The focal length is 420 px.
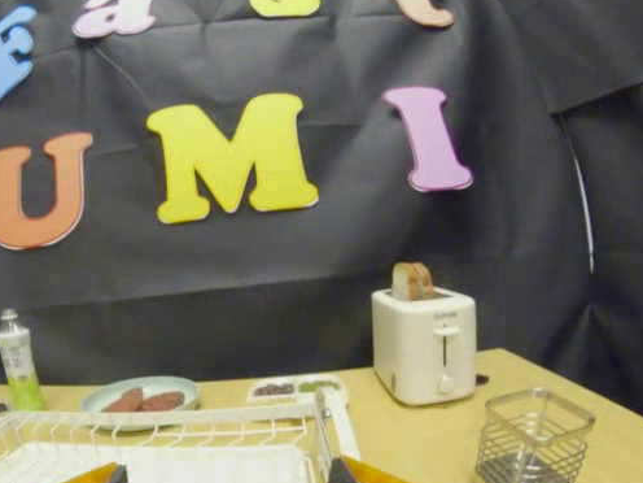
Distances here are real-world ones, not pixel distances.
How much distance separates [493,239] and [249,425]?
0.758 meters

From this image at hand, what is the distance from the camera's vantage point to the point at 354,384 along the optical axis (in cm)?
69.8

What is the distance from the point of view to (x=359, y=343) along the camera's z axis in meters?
0.895

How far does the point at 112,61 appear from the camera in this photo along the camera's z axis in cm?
86.6

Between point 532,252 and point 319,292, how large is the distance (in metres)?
0.568

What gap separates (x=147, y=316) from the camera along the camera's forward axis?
82.8 centimetres

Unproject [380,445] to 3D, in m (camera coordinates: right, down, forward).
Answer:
(0.082, 0.269, 0.438)

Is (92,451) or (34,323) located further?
(34,323)

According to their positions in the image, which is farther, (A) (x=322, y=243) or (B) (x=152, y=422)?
(A) (x=322, y=243)

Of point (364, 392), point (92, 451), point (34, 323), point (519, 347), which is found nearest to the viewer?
point (92, 451)

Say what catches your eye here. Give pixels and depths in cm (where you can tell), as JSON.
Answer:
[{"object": "white dish rack", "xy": [151, 477], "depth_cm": 35.0}, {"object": "small white tray", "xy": [297, 388], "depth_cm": 67.1}, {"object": "white toaster", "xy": [423, 343], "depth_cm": 56.4}, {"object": "wire basket", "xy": [530, 453]}, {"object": "green bottle", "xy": [17, 360], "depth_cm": 51.3}]

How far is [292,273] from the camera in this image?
0.890 m

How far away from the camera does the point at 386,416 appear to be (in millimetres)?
537

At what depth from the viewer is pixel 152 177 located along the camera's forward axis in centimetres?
86.6

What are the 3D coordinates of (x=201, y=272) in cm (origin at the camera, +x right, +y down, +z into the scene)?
(-25.3, 7.2, 86.1)

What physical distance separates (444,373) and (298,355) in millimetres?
396

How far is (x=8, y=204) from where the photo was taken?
782mm

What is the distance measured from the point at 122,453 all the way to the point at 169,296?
0.478 metres
